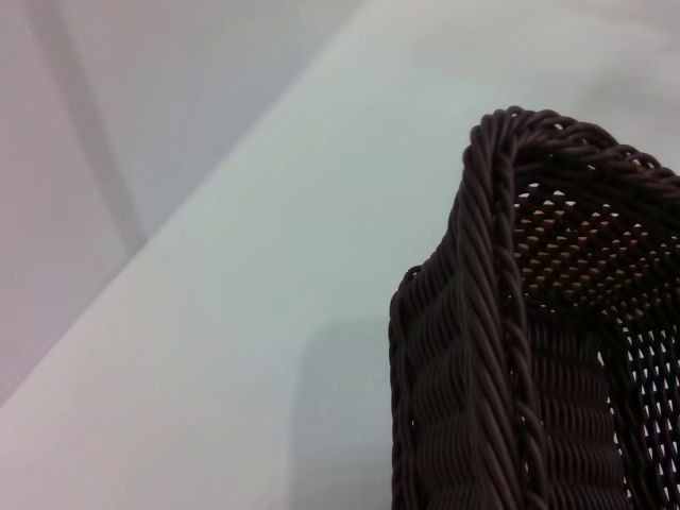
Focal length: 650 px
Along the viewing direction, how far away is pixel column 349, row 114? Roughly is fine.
about 57 cm
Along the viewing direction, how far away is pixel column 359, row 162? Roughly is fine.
about 53 cm
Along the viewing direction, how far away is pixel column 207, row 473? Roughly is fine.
about 40 cm
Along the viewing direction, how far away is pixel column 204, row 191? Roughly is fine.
about 52 cm
